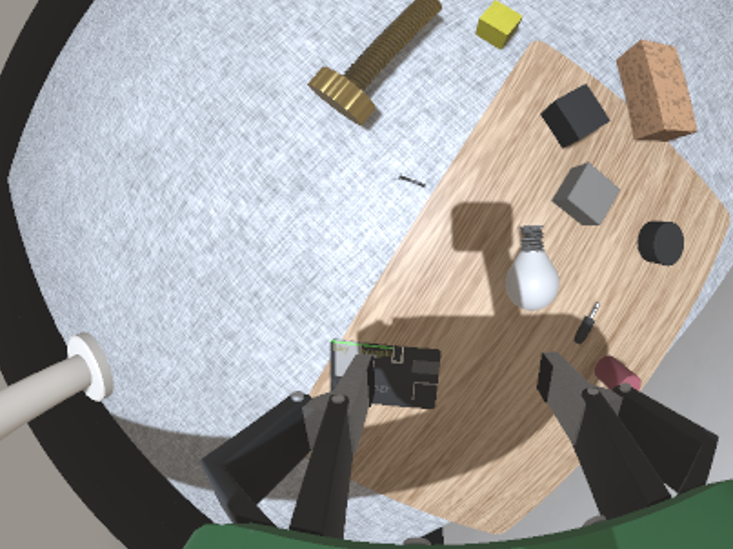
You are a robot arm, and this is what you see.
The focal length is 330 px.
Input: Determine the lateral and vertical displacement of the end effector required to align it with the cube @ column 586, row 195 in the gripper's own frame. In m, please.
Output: Approximately 0.091 meters to the right and 0.088 meters up.
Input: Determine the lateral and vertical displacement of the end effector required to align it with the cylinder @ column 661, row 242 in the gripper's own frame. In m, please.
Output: Approximately 0.164 meters to the right and 0.057 meters up.
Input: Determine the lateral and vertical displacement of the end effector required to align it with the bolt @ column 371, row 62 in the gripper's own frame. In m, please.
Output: Approximately 0.051 meters to the left and 0.176 meters up.
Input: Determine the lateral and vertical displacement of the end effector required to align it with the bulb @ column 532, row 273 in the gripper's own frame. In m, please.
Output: Approximately 0.051 meters to the right and 0.037 meters up.
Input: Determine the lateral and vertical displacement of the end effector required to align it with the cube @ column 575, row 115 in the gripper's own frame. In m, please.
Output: Approximately 0.085 meters to the right and 0.143 meters up.
